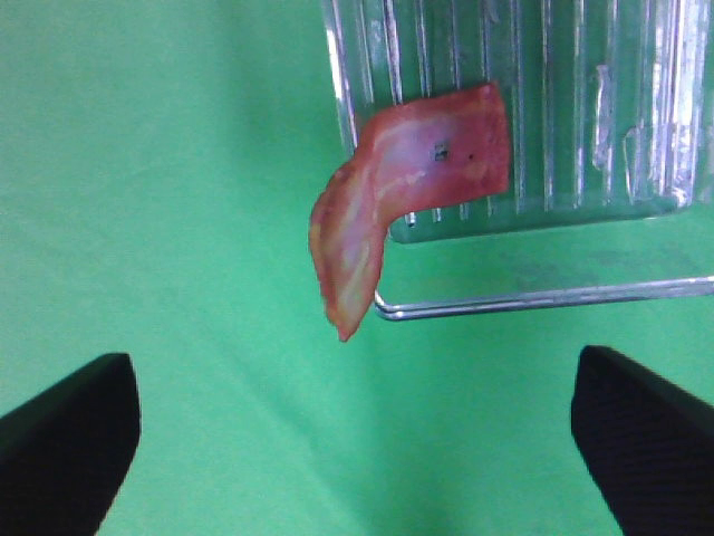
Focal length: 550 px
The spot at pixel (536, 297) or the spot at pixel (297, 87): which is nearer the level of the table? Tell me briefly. It's the spot at pixel (297, 87).
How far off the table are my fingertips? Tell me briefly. The tips are 115 mm up.
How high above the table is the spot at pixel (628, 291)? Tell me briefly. It's 50 mm up.
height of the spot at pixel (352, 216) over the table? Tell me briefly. It's 70 mm up.
